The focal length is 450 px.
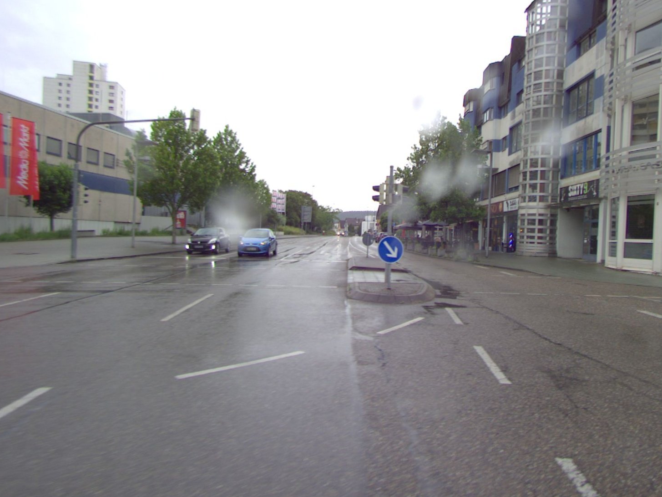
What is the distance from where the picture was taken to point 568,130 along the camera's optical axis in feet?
89.6

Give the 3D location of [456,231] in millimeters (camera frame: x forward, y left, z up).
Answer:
(57211, -16131, 2077)

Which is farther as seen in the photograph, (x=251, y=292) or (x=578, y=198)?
(x=578, y=198)

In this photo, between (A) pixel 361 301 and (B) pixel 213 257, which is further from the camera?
(B) pixel 213 257

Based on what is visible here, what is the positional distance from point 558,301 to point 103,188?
48.9 m

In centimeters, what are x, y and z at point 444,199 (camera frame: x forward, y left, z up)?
(3076, -787, 325)

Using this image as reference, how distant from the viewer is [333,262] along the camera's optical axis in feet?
67.4

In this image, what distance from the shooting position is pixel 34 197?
32758mm

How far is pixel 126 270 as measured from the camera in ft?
51.3

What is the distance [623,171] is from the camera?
18.6 meters

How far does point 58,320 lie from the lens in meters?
7.31

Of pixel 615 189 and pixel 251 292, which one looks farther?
pixel 615 189

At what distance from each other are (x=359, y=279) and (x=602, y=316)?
6.92 m

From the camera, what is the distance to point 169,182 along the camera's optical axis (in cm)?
3335

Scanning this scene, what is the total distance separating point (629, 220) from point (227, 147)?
3673 centimetres

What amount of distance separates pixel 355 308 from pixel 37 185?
36.0 metres

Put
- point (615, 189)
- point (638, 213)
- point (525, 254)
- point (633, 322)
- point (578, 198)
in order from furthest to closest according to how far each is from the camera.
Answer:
point (525, 254) > point (578, 198) > point (638, 213) > point (615, 189) > point (633, 322)

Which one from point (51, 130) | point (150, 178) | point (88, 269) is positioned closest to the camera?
point (88, 269)

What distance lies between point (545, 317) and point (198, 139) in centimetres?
2988

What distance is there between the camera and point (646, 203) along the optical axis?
2072cm

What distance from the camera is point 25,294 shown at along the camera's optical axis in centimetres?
1004

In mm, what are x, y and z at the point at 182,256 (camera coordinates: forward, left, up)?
(23202, 7462, -384)

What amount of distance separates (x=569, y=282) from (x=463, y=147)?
20.1m
